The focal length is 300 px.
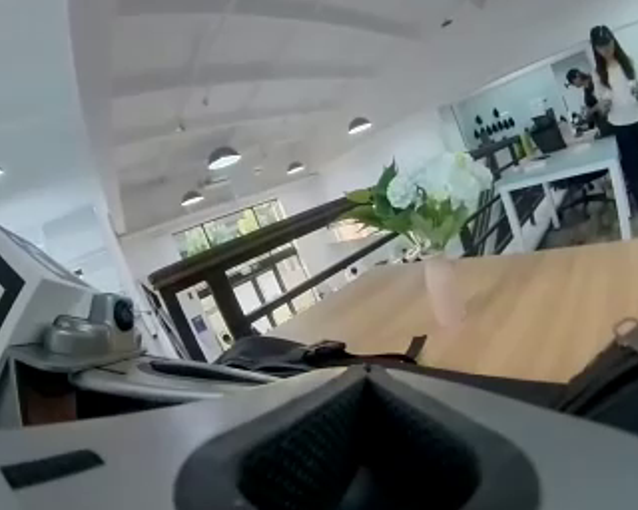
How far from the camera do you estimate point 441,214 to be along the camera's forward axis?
404mm

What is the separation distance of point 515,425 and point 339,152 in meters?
6.438

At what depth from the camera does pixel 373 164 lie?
19.098 ft

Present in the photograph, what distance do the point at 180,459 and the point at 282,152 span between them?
6.421 metres

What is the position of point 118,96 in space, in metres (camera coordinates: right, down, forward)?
(-2.777, -2.036, 3.427)

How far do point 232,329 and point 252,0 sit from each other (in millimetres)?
3804

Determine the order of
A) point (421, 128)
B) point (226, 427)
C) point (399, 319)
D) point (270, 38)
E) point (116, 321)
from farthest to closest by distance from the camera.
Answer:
point (421, 128) > point (270, 38) > point (399, 319) > point (116, 321) > point (226, 427)

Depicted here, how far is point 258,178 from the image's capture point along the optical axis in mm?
6017

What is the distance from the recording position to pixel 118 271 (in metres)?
4.607

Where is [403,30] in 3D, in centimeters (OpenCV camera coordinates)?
(137.3, -389.5, 422.3)

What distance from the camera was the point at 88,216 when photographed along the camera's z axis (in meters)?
4.470

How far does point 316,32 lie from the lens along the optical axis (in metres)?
3.847

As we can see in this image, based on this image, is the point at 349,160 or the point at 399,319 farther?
the point at 349,160

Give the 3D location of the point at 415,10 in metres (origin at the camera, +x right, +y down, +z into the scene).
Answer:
(1.472, -3.994, 3.798)

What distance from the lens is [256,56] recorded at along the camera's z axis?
3995mm

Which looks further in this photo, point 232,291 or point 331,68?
point 331,68

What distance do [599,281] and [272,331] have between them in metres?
0.737

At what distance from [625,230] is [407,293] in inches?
62.62

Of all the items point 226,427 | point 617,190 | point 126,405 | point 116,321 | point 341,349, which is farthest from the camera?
point 617,190

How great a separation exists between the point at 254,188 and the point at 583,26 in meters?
6.718

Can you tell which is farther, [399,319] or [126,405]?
[399,319]

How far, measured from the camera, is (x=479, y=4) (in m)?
3.734

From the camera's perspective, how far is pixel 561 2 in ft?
9.372
